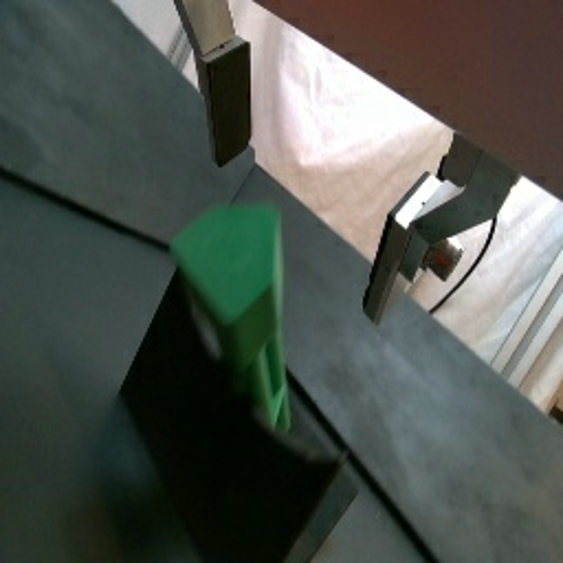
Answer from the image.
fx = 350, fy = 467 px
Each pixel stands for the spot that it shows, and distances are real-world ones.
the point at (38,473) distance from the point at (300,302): 34.8 cm
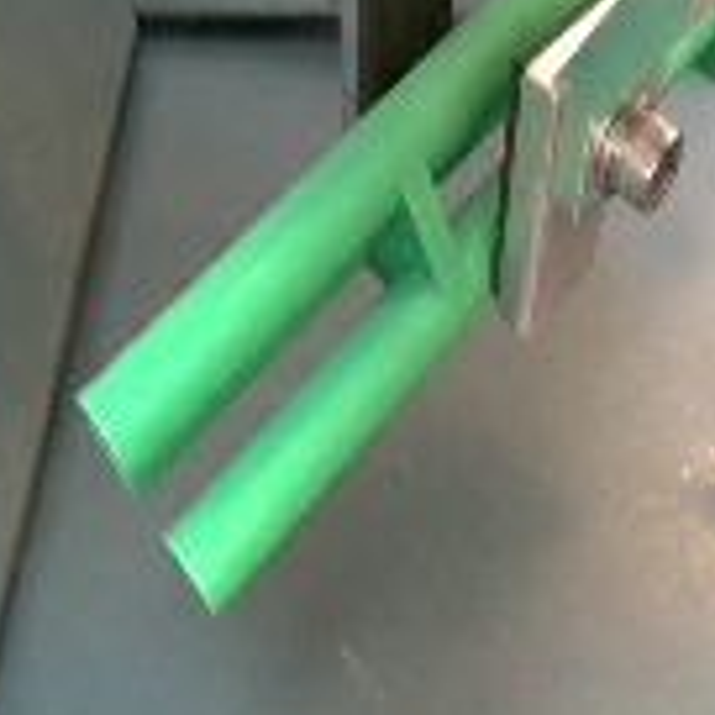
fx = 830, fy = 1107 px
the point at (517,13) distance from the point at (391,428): 11.0 cm
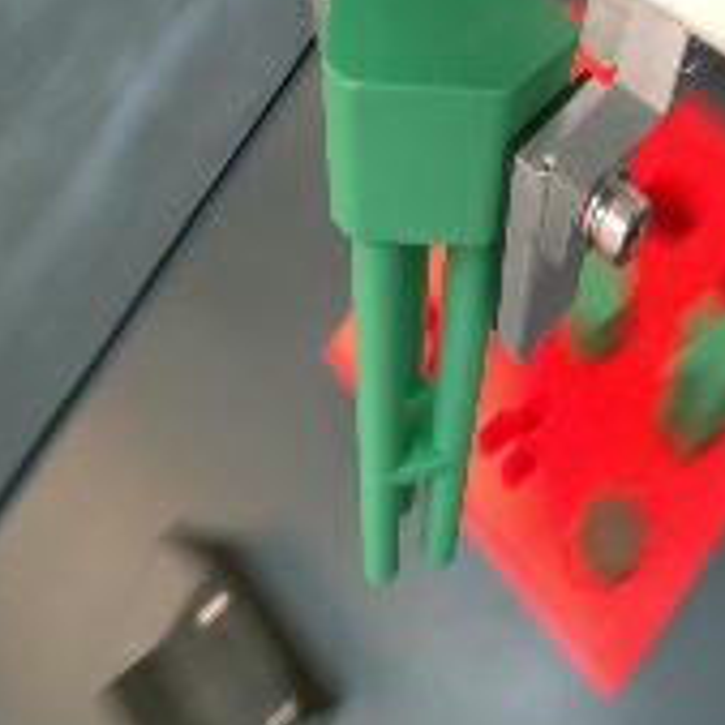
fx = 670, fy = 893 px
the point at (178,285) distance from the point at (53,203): 10.0 cm
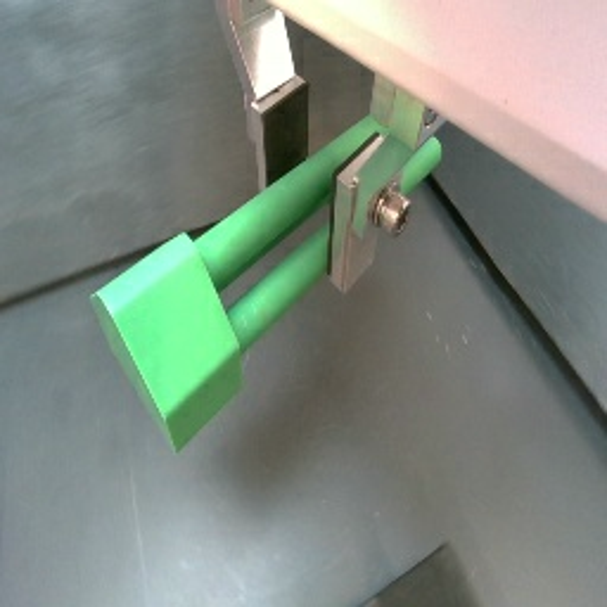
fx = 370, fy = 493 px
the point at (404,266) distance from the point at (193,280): 19.6 cm
